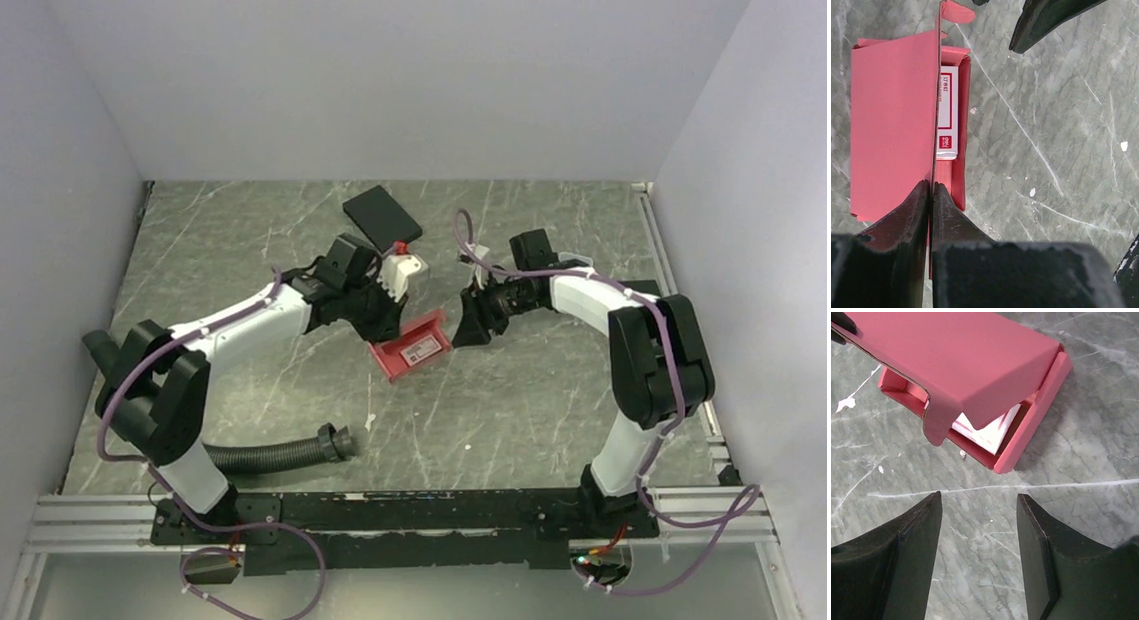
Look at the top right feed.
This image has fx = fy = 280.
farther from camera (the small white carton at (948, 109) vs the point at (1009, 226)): point at (1009, 226)
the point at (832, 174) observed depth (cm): 20.5
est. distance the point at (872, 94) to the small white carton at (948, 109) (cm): 5.9
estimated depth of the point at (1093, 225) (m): 0.298
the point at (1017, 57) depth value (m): 0.247
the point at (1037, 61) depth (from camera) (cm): 25.4
